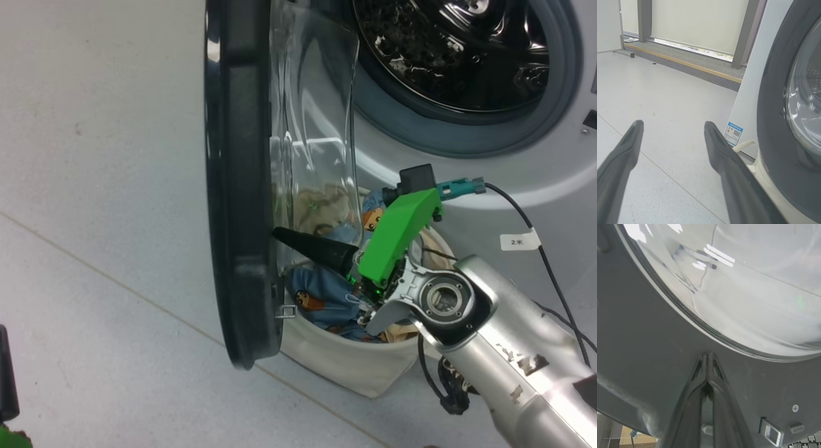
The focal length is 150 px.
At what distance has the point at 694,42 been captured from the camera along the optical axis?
5.766 feet

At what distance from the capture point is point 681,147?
0.747 metres

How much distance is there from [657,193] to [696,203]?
0.146 meters

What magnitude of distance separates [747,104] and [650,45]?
1.748 metres

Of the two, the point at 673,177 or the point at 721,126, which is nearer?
the point at 673,177

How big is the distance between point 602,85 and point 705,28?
1.181 meters

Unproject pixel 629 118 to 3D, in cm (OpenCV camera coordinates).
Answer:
(-47.2, 3.9, 84.6)

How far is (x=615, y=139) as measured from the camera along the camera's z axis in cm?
68.7

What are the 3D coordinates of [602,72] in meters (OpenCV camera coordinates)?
(-1.015, -0.379, 1.290)

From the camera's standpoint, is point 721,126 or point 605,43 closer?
point 721,126

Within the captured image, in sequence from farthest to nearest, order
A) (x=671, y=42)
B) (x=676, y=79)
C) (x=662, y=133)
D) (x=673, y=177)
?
1. (x=671, y=42)
2. (x=676, y=79)
3. (x=662, y=133)
4. (x=673, y=177)

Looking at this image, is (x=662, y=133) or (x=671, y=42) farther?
(x=671, y=42)

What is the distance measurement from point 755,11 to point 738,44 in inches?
10.99

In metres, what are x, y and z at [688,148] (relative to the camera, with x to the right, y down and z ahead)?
(-0.104, 0.179, 0.754)

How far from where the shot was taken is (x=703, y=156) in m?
0.731

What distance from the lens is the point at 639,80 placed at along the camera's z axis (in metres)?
1.297

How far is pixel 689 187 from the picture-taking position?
58.8 cm

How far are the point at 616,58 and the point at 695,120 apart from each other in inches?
57.88

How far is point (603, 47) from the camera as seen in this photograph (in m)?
1.507

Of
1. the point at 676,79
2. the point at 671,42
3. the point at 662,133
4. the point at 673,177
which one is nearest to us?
the point at 673,177

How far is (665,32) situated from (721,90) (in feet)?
3.836

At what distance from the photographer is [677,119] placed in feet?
3.049

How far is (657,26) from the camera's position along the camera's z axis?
73.85 inches
